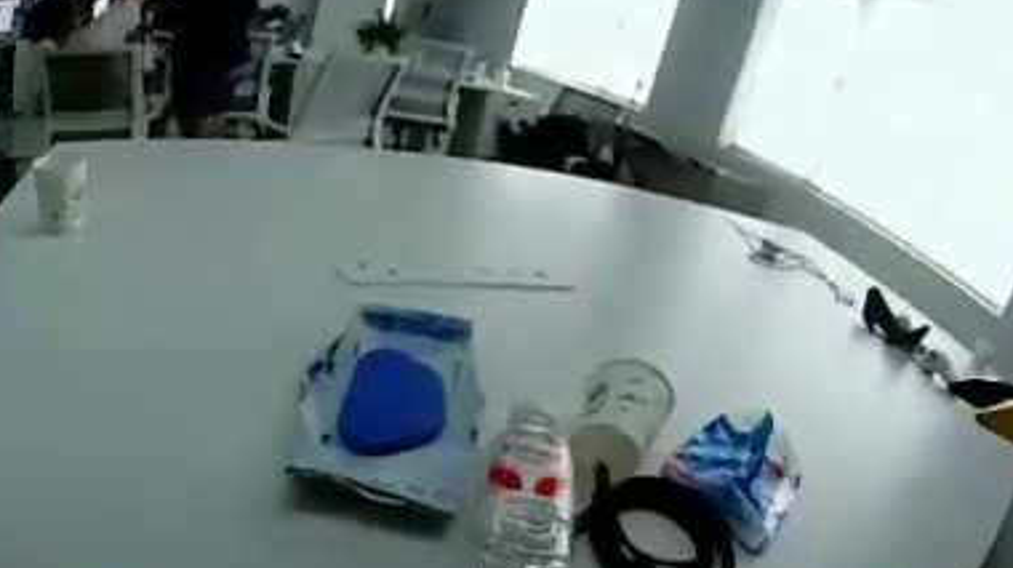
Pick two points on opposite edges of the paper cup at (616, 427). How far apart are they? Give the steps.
Real span ≈ 5.6 cm
Opposite edges: (578, 415), (652, 439)
Span in pixels = √((652 - 578)² + (439 - 415)²) = 78 px
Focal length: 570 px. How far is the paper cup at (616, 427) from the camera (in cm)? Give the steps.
Distance from the camera = focal length × real span / span in pixels = 570 × 5.6 / 78 = 40.9 cm
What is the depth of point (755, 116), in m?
2.409
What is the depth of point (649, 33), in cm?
303.0
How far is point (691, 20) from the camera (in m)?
2.661
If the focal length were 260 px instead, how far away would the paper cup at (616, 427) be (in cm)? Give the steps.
Distance from the camera = focal length × real span / span in pixels = 260 × 5.6 / 78 = 18.7 cm
